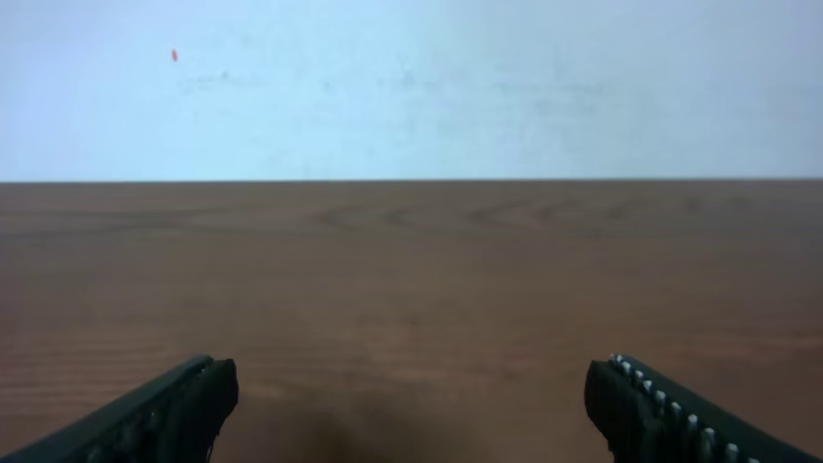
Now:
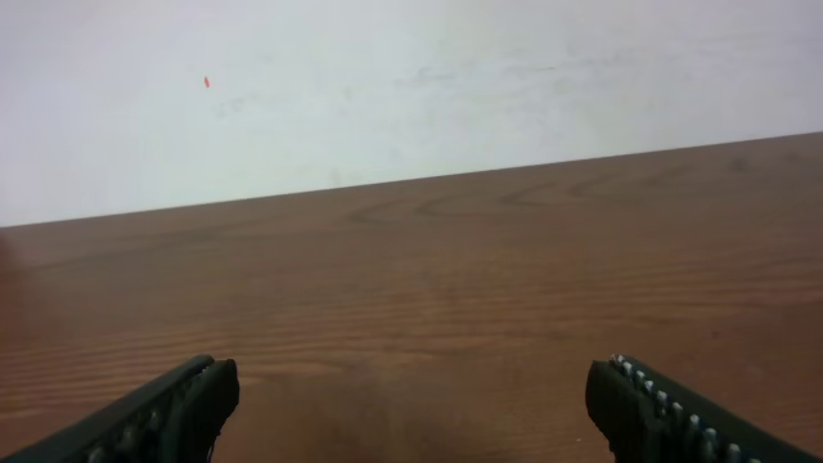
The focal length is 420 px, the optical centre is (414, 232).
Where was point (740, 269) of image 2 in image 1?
[683, 318]
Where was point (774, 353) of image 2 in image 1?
hidden
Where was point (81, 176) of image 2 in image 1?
[19, 138]
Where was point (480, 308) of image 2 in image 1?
[442, 337]
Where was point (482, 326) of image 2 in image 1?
[443, 357]
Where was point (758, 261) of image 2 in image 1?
[699, 311]
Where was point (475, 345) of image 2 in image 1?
[434, 378]
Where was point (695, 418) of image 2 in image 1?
on the gripper
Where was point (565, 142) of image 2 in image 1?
[539, 159]
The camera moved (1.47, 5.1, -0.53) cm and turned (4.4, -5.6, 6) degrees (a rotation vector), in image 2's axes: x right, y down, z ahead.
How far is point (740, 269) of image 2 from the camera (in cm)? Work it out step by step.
Same point in image 1: (683, 318)
Lens distortion: small
With the camera's turn undone = (683, 318) rotated by (-4.4, 5.6, -6) degrees = (761, 326)
Disparity in y = 326 - 269 = 57 px
Pixels from centre = 326 - 232 = 94 px
Depth = (focal length * move down - pixels from centre * move ahead) / disparity = (420 * 5.1 - 94 * (-0.53)) / 57 = (2142 - (-49.82)) / 57 = 2191.82 / 57 = 38.5 cm
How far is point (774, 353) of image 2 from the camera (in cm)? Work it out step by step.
Same point in image 1: hidden, so can't triangulate
Estimated depth ≈ 30.0 cm
